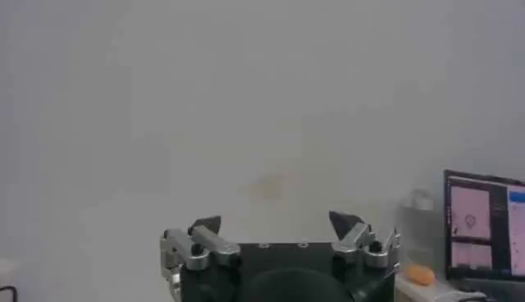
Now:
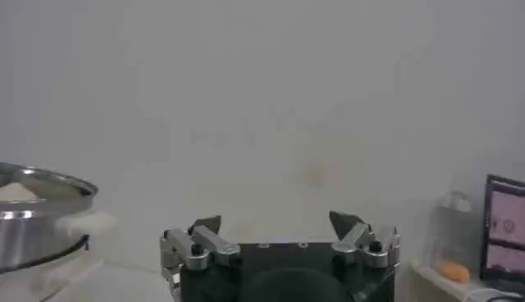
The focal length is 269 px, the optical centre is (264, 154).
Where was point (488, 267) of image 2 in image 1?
[453, 266]
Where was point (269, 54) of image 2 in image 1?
[212, 59]
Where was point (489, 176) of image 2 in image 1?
[446, 171]
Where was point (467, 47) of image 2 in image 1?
[415, 42]
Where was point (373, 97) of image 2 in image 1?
[325, 98]
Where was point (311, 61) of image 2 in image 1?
[257, 65]
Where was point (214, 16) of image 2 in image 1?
[150, 22]
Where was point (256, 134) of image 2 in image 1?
[203, 144]
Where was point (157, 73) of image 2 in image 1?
[91, 86]
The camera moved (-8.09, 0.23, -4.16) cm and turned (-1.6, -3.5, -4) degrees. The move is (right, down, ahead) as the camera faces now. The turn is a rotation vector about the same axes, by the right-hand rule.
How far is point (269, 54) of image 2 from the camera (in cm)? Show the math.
Same point in image 1: (212, 59)
Lens distortion: small
With the camera's turn undone = (212, 59) rotated by (1.6, 3.5, 4) degrees = (235, 49)
Parallax in x = 235 - 269 = -34 px
Pixels from centre = 235 - 264 = -29 px
Depth = (focal length * move right - pixels from centre * move ahead) / parallax = (269 * (-8.09) - (-29) * (-4.16)) / (-34) = (-2176.21 - 120.64) / (-34) = -2296.85 / (-34) = 67.6 cm
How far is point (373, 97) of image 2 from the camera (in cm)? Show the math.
Same point in image 1: (325, 98)
Lens distortion: small
With the camera's turn undone = (325, 98) rotated by (1.6, 3.5, 4) degrees = (347, 94)
Parallax in x = 347 - 373 = -26 px
Pixels from centre = 347 - 264 = 83 px
Depth = (focal length * move right - pixels from centre * move ahead) / parallax = (269 * (-8.09) - 83 * (-4.16)) / (-26) = (-2176.21 - (-345.28)) / (-26) = -1830.93 / (-26) = 70.4 cm
